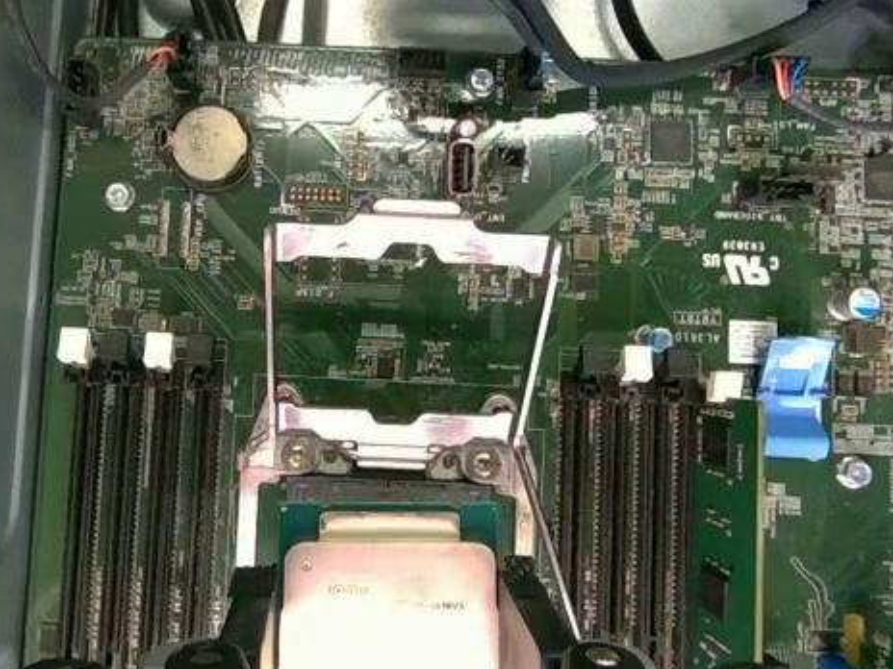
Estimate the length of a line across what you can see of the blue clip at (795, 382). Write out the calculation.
Physical span ≈ 3.0 cm
Edge pixels: (791, 457), (798, 338)
Span in the image = √((798 − 791)² + (457 − 338)²) = 119 px
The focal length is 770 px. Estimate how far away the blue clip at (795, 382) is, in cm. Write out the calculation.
Distance = focal length × physical span / span in the image = 770 × 3.0 / 119 = 19.4 cm
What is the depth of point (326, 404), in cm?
19.7
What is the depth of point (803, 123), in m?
0.205
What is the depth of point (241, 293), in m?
0.200
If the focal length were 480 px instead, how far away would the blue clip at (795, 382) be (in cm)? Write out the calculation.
Distance = focal length × physical span / span in the image = 480 × 3.0 / 119 = 12.1 cm
